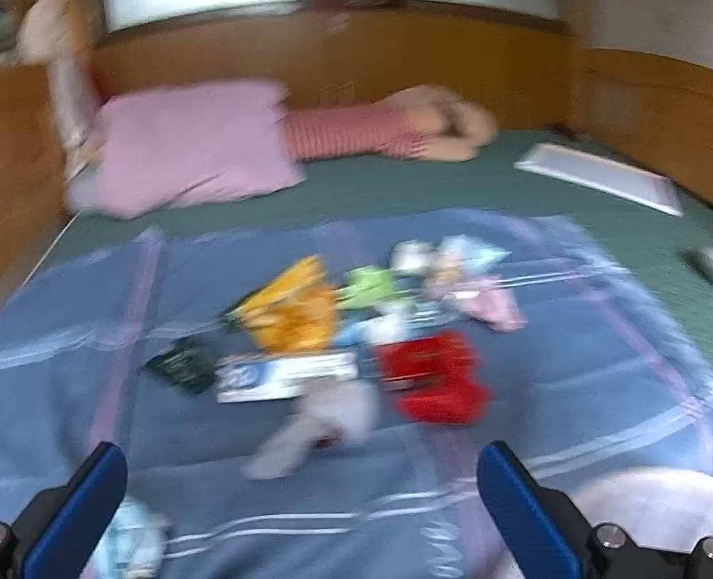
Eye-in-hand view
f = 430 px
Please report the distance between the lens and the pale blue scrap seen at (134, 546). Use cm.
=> 27.1
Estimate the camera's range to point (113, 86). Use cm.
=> 122.4
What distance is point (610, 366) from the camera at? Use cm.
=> 46.6
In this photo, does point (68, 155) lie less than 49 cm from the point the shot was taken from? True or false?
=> False.
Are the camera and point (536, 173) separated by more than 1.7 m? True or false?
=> False.
